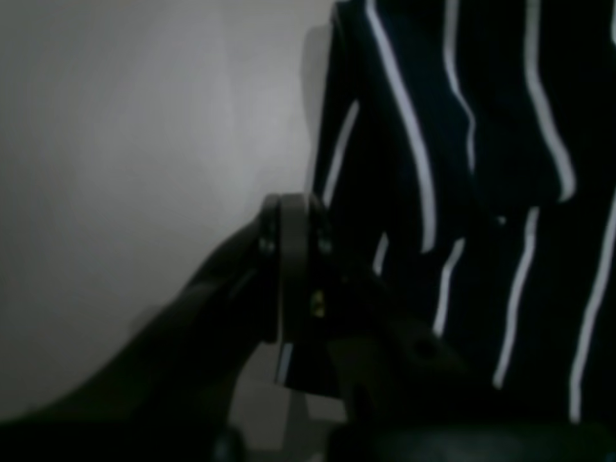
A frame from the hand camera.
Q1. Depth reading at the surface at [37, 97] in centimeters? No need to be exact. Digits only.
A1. 17

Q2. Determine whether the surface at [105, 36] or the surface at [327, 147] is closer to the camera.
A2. surface at [327, 147]

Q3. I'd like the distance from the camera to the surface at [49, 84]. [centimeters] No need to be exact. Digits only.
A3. 17

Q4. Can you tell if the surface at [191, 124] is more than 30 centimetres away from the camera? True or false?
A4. false

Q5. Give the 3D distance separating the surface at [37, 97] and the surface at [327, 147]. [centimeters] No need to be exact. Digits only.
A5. 15

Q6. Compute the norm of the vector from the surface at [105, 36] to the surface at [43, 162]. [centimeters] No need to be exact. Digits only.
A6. 7

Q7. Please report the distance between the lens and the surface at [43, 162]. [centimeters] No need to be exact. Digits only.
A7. 17

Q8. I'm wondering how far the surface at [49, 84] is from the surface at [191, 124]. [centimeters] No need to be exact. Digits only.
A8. 9

